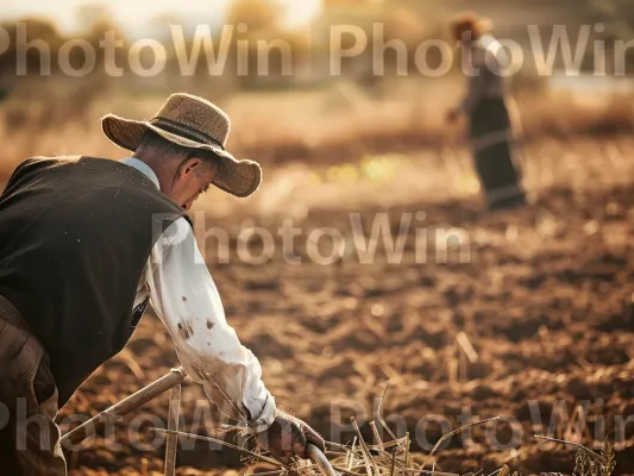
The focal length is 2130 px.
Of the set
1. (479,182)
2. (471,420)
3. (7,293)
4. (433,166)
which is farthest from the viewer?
(433,166)

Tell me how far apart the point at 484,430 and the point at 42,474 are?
3.78m

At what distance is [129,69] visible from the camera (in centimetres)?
3908

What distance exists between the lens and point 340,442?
9.86 meters

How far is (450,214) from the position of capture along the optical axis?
20.1 m

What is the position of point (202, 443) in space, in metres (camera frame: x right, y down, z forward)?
(-0.50, 0.90, 9.36)

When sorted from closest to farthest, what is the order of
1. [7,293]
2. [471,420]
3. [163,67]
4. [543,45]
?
[7,293] → [471,420] → [163,67] → [543,45]

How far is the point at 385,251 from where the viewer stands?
18.2 meters

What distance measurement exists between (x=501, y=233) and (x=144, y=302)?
12256 millimetres

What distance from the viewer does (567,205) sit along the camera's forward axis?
778 inches

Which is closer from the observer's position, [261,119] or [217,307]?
[217,307]

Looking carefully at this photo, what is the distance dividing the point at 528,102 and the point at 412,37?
12273mm

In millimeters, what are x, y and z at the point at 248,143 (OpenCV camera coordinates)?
(-955, -1309, 29482)

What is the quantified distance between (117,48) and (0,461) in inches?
1417

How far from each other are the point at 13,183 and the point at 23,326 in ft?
2.61

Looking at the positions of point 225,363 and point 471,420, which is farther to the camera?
point 471,420

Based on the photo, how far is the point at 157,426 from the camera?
390 inches

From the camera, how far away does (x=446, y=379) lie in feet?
38.0

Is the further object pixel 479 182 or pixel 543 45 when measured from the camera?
pixel 543 45

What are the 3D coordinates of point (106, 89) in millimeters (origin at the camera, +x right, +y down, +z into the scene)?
(-3119, -2194, 31553)

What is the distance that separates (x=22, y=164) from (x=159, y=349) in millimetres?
6678

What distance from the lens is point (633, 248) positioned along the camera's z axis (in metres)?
16.2

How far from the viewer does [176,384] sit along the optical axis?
257 inches
